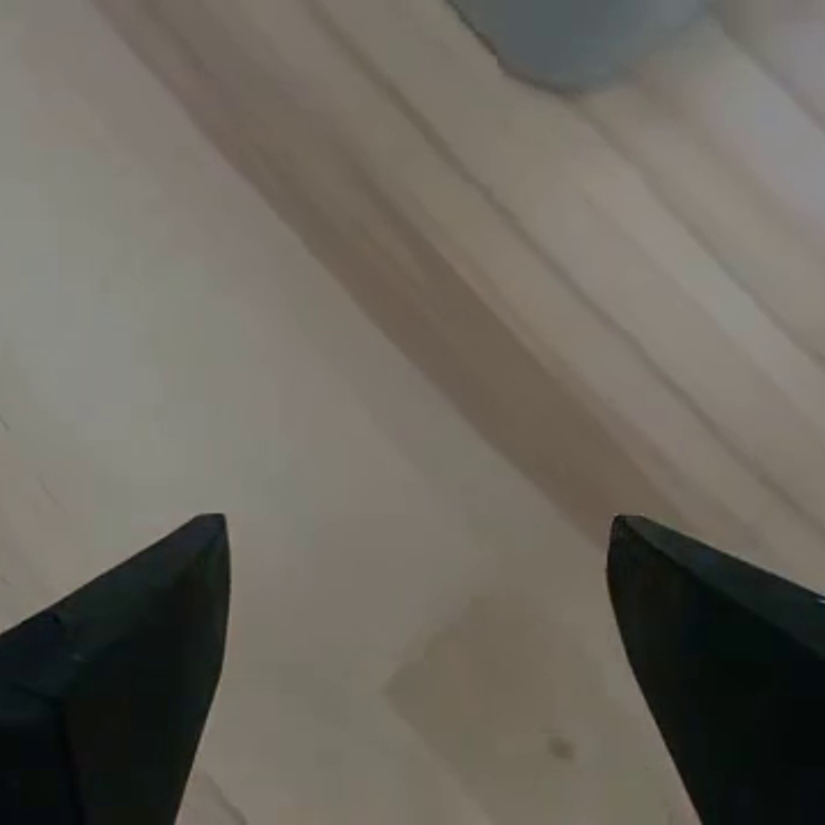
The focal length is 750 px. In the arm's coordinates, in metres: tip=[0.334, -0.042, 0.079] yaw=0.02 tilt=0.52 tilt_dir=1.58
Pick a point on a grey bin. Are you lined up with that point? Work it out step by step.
Grey bin: pixel (562, 42)
Going straight down, the gripper lands at: (396, 544)
Gap right in the picture ≈ 0.052 m
Gap up in the picture ≈ 0.150 m
Picture right, in the arm's axes = (cos(yaw), sin(yaw)) = (cos(0.02), sin(0.02)) = (1.000, 0.020)
Picture up, in the arm's axes = (-sin(yaw), cos(yaw)) = (-0.020, 1.000)
Move = gap right · picture right + gap up · picture up = 0.052 · (1.000, 0.020) + 0.150 · (-0.020, 1.000) = (0.049, 0.151) m
New position = tip + move = (0.334, -0.042) + (0.049, 0.151) = (0.383, 0.109) m
Length of the move = √(0.049² + 0.151²) = 0.159 m
Lined up (within 0.02 m)? 0.159 ≥ 0.02, so no
